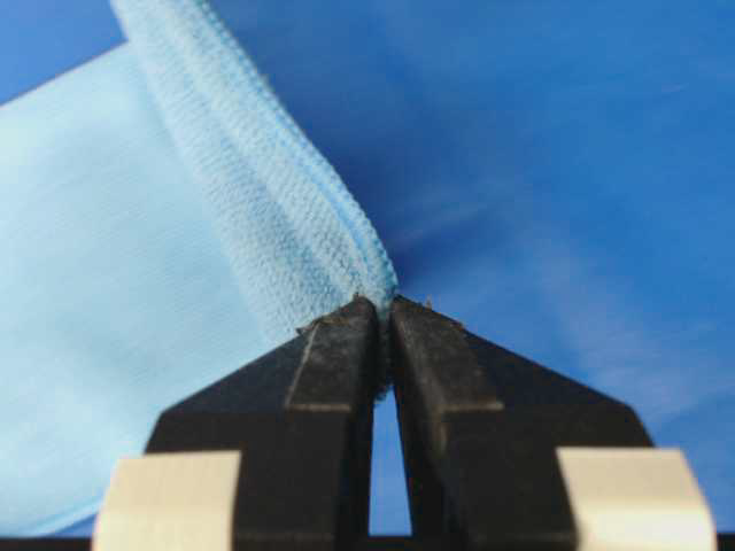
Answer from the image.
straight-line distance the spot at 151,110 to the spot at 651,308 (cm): 18
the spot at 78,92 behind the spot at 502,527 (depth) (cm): 17
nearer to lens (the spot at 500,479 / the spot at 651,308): spot at 500,479
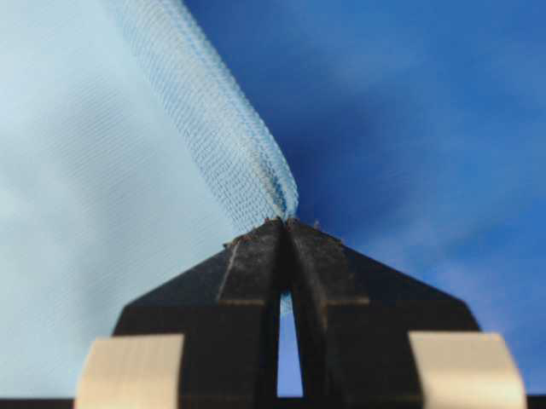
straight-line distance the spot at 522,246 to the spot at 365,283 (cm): 16
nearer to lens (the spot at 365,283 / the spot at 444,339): spot at 444,339
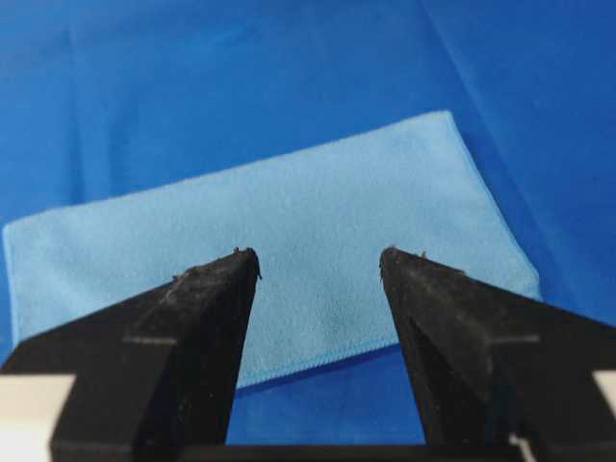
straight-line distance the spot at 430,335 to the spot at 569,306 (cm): 26
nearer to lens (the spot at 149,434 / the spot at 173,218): spot at 149,434
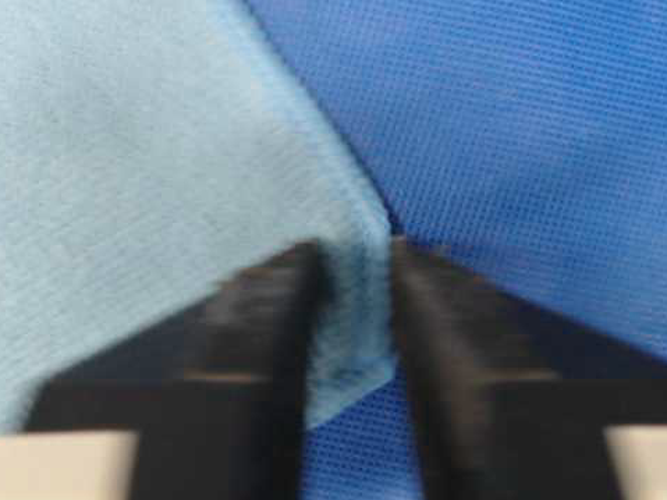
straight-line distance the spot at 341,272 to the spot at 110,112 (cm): 5
